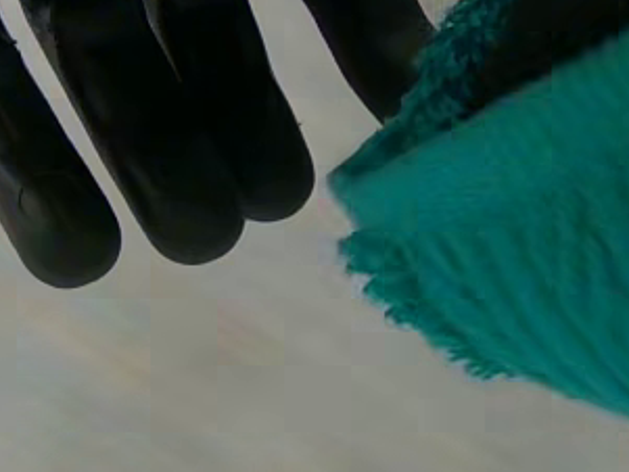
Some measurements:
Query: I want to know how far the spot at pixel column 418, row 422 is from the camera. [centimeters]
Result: The spot at pixel column 418, row 422 sits about 50.8 cm away.
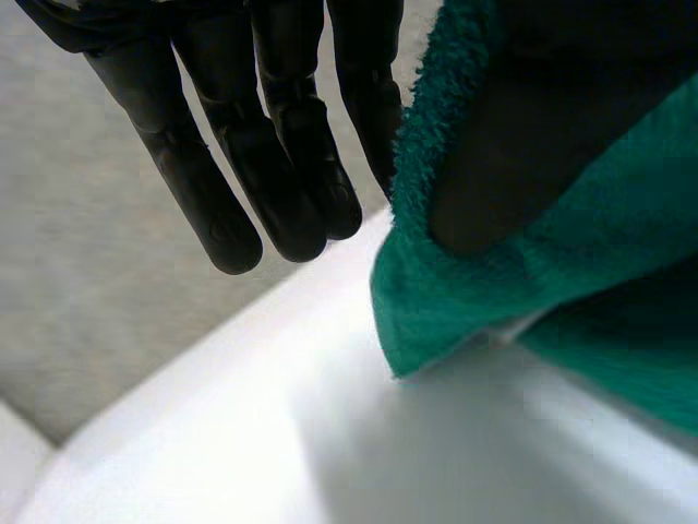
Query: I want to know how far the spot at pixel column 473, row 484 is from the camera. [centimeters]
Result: The spot at pixel column 473, row 484 sits about 17.6 cm away.
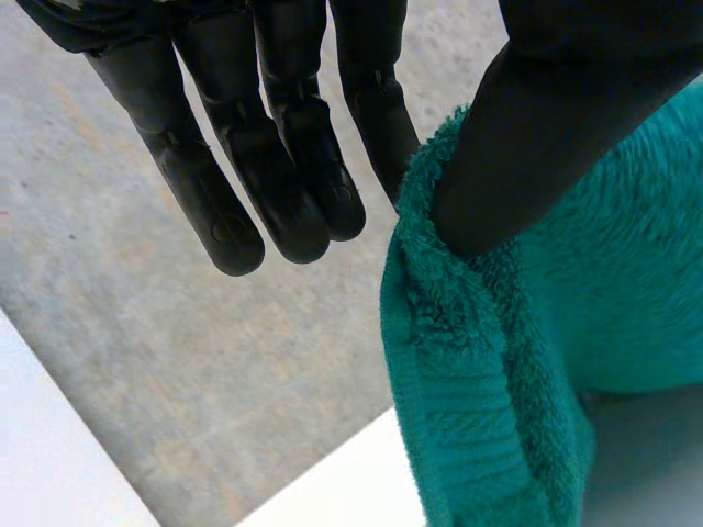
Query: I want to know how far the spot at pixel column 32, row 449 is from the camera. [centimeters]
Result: The spot at pixel column 32, row 449 sits about 45.5 cm away.
